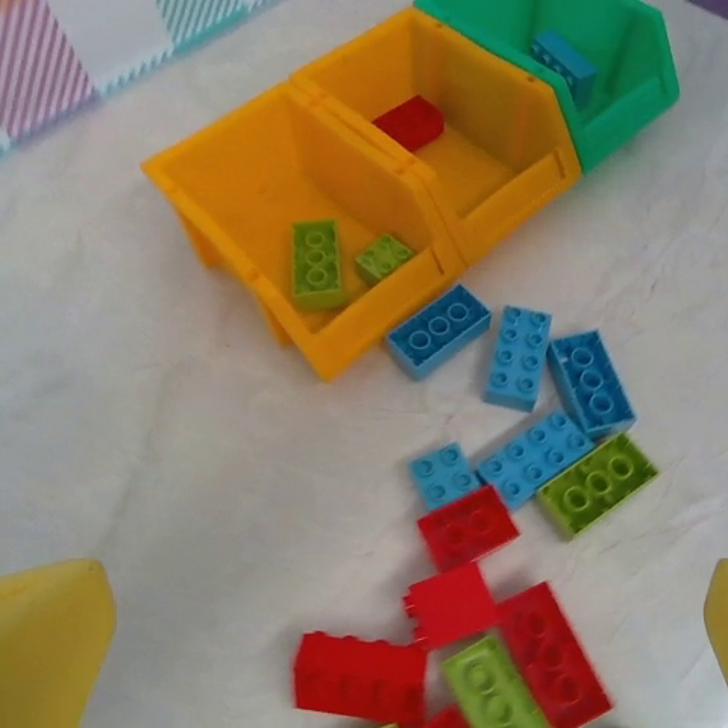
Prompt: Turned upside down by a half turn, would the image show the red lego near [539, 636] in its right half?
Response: no

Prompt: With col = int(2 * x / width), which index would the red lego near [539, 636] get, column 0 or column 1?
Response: column 1

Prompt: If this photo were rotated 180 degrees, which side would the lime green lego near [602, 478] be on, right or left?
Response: left

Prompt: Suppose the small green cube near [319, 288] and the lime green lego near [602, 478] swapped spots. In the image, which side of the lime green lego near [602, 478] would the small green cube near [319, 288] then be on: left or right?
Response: right

